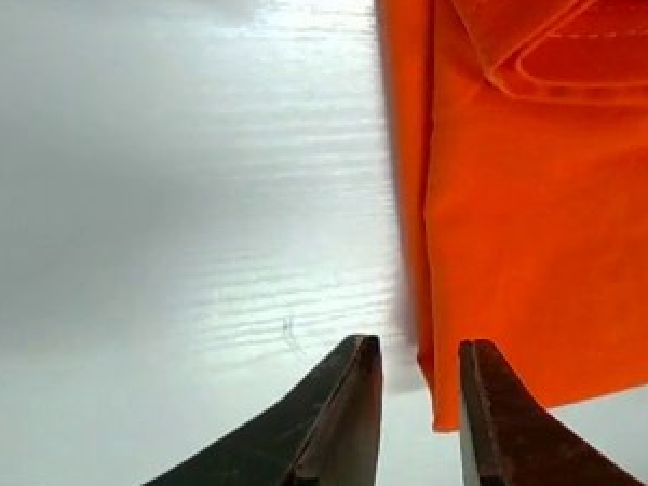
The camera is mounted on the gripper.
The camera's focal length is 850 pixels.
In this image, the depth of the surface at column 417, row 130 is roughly 19.4 cm.
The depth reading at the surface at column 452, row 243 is 21.1 cm.
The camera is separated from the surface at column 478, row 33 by 15.9 cm.
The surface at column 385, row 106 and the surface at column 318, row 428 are 10.9 cm apart.
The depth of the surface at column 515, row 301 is 22.5 cm.
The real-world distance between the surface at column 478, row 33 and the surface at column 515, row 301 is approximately 8.9 cm.
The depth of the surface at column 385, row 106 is 19.4 cm.
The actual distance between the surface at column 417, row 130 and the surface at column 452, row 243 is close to 3.3 cm.
